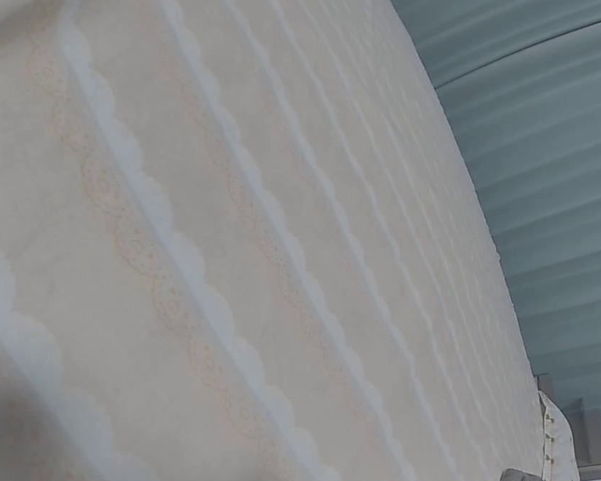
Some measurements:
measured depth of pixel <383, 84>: 57.0 centimeters
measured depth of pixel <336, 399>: 21.3 centimeters
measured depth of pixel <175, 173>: 18.0 centimeters
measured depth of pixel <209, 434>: 14.0 centimeters
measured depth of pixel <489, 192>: 134.4 centimeters
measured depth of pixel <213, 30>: 24.8 centimeters
